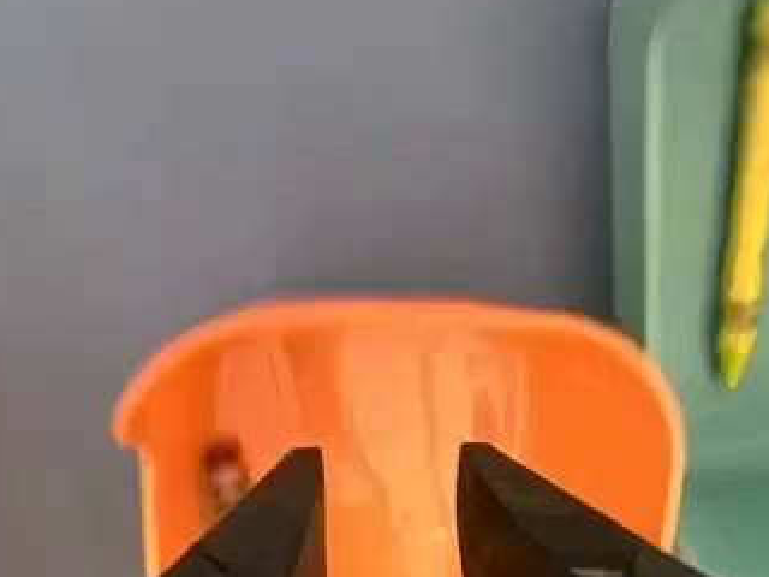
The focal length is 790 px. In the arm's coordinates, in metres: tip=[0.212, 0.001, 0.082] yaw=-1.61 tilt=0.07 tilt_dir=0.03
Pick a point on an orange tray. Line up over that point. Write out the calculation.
Orange tray: at (376, 378)
Where the gripper would land: (358, 345)
Offset right in the image ≈ 0.004 m
Offset up in the image ≈ -0.009 m
Image right, in the arm's axes = (cos(yaw), sin(yaw)) = (cos(-1.61), sin(-1.61)) = (-0.039, -0.999)
Image up, in the arm's axes = (-sin(yaw), cos(yaw)) = (0.999, -0.039)
Move = offset right * image right + offset up * image up = 0.004 * (-0.039, -0.999) + (-0.009) * (0.999, -0.039) = (-0.009, -0.004) m
Goal = tip + move = (0.212, 0.001) + (-0.009, -0.004) = (0.203, -0.003) m
Length of the move = sqrt((-0.009)^2 + (-0.004)^2) = 0.010 m
Already lined up (within 0.02 m)? 0.010 < 0.02, so yes
